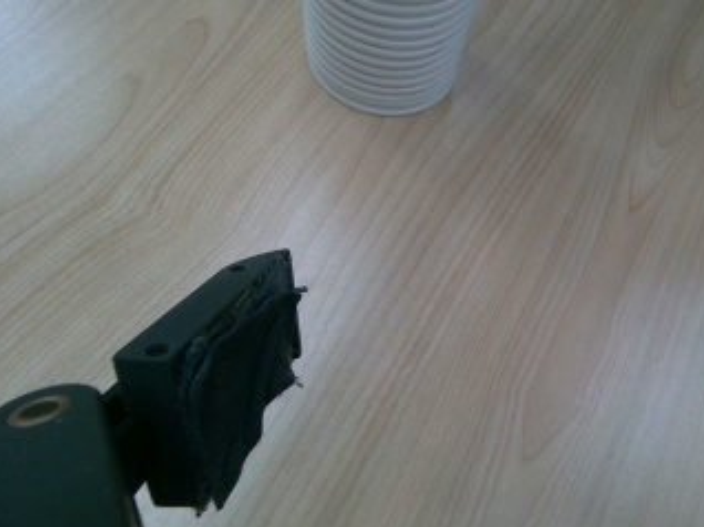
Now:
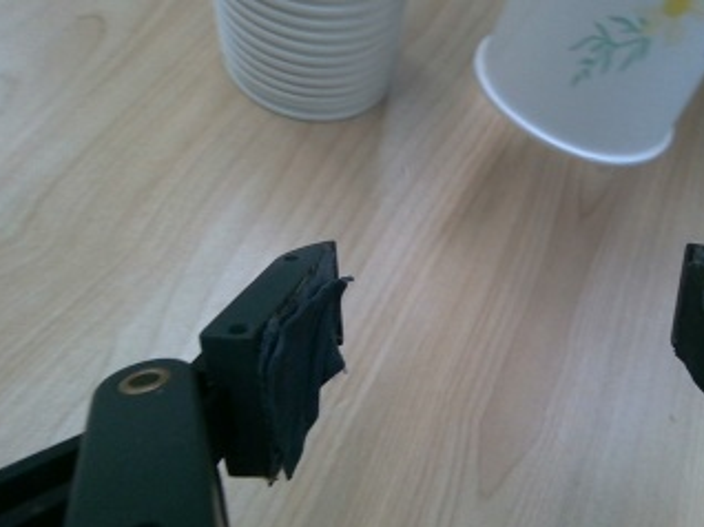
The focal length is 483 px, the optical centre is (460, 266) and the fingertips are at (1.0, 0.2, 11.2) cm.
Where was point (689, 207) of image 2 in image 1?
out of view
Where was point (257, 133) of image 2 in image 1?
[336, 127]
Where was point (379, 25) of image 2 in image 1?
[449, 26]
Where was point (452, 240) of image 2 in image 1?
[508, 228]
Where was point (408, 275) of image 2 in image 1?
[466, 260]
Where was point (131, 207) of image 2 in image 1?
[231, 191]
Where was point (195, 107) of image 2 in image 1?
[284, 102]
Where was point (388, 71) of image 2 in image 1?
[455, 69]
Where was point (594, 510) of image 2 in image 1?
[625, 480]
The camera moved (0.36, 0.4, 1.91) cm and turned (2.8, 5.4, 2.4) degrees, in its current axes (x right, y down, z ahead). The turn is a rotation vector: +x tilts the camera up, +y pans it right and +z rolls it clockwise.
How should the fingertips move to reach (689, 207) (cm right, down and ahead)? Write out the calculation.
Same point in image 1: out of view, so can't triangulate
Depth ≈ 24.6 cm
Right of the camera = (x − centre x) × depth / focal length = (689 − 460) × 24.6 / 483 = 11.7 cm
Down from the camera = (y − centre y) × depth / focal length = (207 − 266) × 24.6 / 483 = -3.0 cm
Offset = (right, down, depth) − fingertips = (11.7, -3.0, 24.6) − (1.0, 0.2, 11.2) = (10.7, -3.2, 13.4) cm
If I closed now, would that point be between the fingertips? no
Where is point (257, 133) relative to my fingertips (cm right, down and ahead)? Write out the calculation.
Same point in image 1: (336, 127)
Lens distortion: small
Without the rotation = (336, 127) rotated by (-2.8, -5.4, -2.4) degrees = (283, 155)
Disparity in x = 283 − 257 = 26 px
Pixels from centre = 283 − 460 = -177 px
Depth = (focal length × move right − pixels from centre × move ahead) / disparity = (483 × 0.36 − (-177) × 1.91) / 26 = (173.88 − (-338.07)) / 26 = 511.95 / 26 = 19.7 cm
Right of the camera = (x − centre x) × depth / focal length = (257 − 460) × 19.7 / 483 = -8.3 cm
Down from the camera = (y − centre y) × depth / focal length = (133 − 266) × 19.7 / 483 = -5.4 cm
Offset = (right, down, depth) − fingertips = (-8.3, -5.4, 19.7) − (1.0, 0.2, 11.2) = (-9.3, -5.6, 8.5) cm
If I closed now, would that point be between the fingertips? no
